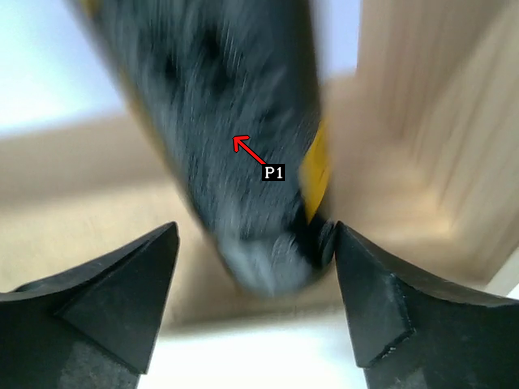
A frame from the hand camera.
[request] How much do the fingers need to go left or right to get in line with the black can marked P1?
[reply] Left: 0.002 metres.
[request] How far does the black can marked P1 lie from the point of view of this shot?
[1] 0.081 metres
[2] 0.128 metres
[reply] 1
